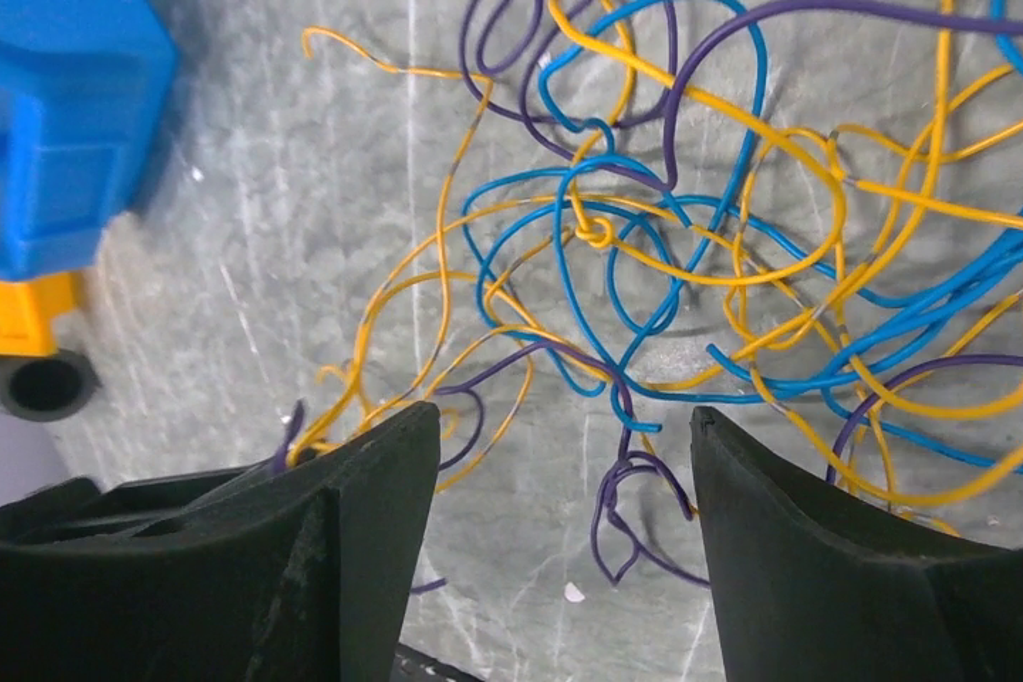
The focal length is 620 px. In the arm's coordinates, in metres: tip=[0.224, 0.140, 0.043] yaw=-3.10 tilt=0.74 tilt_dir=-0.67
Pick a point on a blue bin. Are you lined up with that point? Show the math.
Blue bin: at (76, 57)
Where the gripper would land, going straight down: (637, 363)
Offset right in the picture ≈ -0.197 m
Offset up in the picture ≈ 0.081 m
Picture right, in the arm's axes = (cos(yaw), sin(yaw)) = (cos(-3.10), sin(-3.10)) = (-0.999, -0.042)
Picture up, in the arm's axes = (-sin(yaw), cos(yaw)) = (0.042, -0.999)
Move = offset right × picture right + offset up × picture up = -0.197 × (-0.999, -0.042) + 0.081 × (0.042, -0.999) = (0.200, -0.073) m
Goal = tip + move = (0.224, 0.140) + (0.200, -0.073) = (0.424, 0.067) m
Length of the move = √(0.200² + (-0.073)²) = 0.213 m
Lined up (within 0.02 m)? 0.213 ≥ 0.02, so no
